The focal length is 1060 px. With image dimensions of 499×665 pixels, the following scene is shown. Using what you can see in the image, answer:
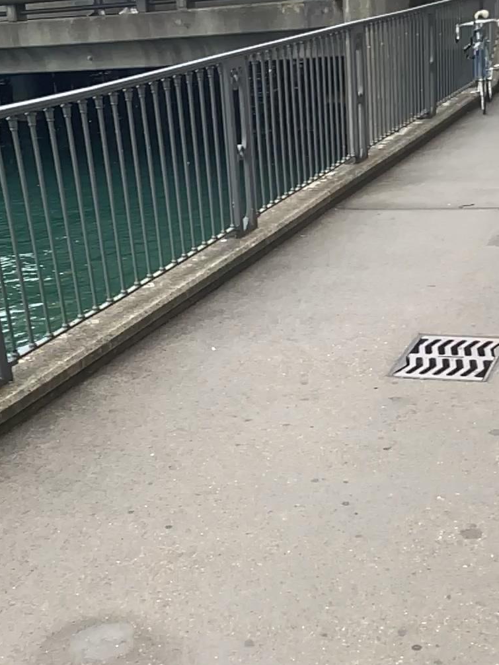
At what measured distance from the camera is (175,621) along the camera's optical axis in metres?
2.67

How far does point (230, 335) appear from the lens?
490 cm

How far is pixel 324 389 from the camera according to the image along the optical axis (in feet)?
13.7

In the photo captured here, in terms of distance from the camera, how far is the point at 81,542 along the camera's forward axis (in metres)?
3.11

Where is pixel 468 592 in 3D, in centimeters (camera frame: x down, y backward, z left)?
(67, -270, -56)

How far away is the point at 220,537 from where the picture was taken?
10.1 feet

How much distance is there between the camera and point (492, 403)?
12.7 ft

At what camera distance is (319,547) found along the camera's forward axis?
2977mm

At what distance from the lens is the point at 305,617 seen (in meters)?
2.65

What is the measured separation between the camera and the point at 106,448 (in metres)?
3.77
